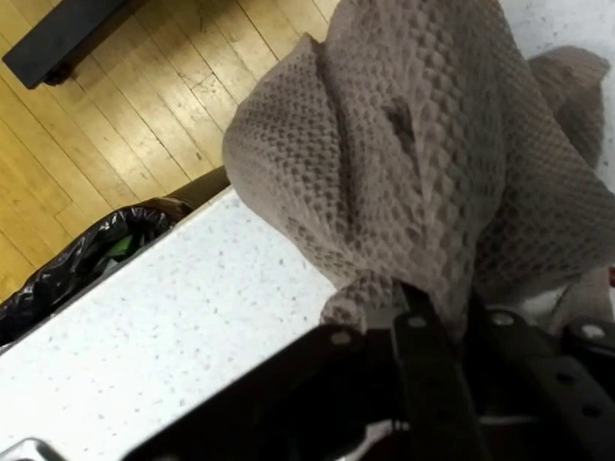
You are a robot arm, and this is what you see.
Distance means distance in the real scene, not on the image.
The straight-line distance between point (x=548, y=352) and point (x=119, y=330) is 21.5 centimeters.
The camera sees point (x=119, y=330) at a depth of 27.0 centimeters.
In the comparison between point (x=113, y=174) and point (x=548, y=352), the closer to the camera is point (x=548, y=352).
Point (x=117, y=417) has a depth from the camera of 28.6 centimeters.
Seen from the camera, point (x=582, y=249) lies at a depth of 16.7 centimeters.
